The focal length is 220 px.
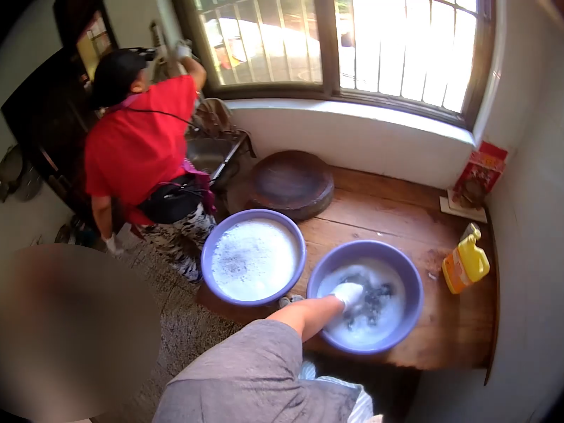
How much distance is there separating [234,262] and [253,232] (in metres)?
0.129

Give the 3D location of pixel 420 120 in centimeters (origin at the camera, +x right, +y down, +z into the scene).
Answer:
(64.8, -42.6, 79.9)

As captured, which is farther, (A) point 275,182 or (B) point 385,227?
(A) point 275,182

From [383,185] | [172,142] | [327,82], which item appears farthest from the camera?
[383,185]

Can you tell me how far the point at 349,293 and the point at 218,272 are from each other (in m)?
0.433

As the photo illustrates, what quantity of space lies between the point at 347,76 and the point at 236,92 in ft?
1.888

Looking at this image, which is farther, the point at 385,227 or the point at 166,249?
the point at 166,249

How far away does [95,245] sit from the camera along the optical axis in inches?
66.23

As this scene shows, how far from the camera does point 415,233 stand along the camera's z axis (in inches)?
30.86

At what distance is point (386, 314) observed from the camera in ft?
1.897

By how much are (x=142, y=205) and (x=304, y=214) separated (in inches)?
25.17

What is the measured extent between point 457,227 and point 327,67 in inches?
37.21

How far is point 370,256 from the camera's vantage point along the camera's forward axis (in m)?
0.652

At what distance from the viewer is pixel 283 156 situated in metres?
1.067

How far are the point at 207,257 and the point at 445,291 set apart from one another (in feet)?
2.938

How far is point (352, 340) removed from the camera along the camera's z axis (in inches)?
20.72

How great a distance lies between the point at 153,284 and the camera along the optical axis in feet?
4.960

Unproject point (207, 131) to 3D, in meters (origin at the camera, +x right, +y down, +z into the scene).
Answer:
(-0.418, -0.445, 1.101)

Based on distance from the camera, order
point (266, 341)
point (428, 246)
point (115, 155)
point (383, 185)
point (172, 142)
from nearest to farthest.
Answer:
point (266, 341), point (115, 155), point (172, 142), point (428, 246), point (383, 185)

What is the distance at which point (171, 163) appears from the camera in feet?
2.280

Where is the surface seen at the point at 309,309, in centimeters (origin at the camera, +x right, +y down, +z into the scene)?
(5.4, 19.2, 39.4)

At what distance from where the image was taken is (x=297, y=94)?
94.0 centimetres

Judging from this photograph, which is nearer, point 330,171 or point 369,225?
point 369,225
